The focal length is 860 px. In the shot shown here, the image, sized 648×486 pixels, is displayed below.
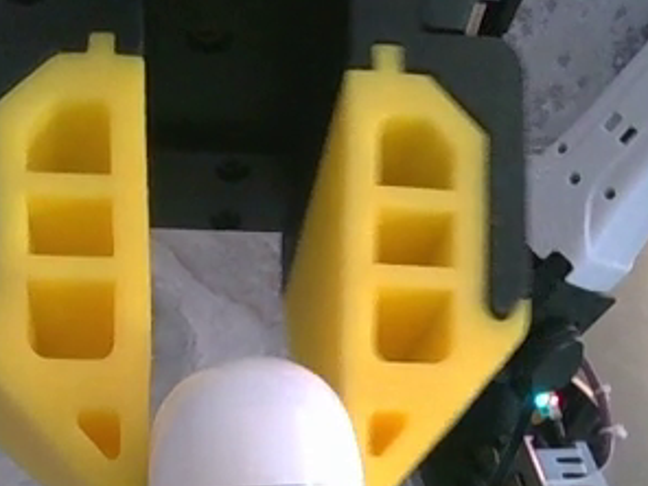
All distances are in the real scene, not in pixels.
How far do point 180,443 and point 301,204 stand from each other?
0.257ft

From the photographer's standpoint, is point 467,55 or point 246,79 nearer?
point 467,55

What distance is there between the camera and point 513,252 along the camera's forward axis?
11.9cm

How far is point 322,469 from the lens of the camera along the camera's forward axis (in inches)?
3.06

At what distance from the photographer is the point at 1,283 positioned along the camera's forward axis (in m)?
0.102

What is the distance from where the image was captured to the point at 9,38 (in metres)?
0.113

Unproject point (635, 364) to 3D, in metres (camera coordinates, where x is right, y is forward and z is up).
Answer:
(0.219, 0.619, -0.087)

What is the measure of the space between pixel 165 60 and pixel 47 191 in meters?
0.044

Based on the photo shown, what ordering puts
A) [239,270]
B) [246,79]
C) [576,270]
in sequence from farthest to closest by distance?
[239,270], [576,270], [246,79]

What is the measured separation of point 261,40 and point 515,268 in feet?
0.183

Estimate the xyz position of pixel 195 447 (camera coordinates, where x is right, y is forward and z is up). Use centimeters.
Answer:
(-1.2, 7.8, -1.9)

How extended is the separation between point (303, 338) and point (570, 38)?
0.678m

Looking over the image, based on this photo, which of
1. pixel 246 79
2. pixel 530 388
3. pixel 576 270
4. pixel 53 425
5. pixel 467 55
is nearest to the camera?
pixel 53 425

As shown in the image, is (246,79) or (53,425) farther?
(246,79)

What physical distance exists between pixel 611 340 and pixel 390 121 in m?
0.556

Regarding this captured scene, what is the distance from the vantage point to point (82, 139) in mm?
116

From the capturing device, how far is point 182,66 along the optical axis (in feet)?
0.475

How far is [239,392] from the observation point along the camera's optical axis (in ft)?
0.266

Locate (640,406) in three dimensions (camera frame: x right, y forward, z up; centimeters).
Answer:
(21.3, 58.9, -11.1)

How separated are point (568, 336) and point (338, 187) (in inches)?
13.27

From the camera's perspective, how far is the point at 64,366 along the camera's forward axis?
0.101 metres

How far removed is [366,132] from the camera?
119 mm

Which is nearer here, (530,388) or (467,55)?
(467,55)
